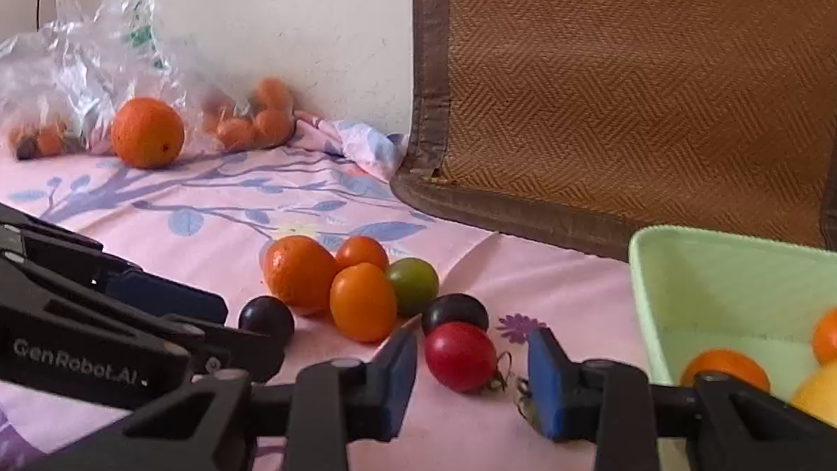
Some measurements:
Q1. What's nearer the camera in this picture, the orange at column 361, row 299 or the plastic bag at column 54, row 87?
(a) the orange
(b) the plastic bag
A1. a

Q2. Measure the width of the orange at column 361, row 299 from the image.
(a) 30 mm
(b) 14 mm
(c) 65 mm
(d) 142 mm
A2. a

Q3. which one closer to camera, the red tomato at column 460, row 354 or the green basket at column 708, row 290?
(a) the green basket
(b) the red tomato
A3. b

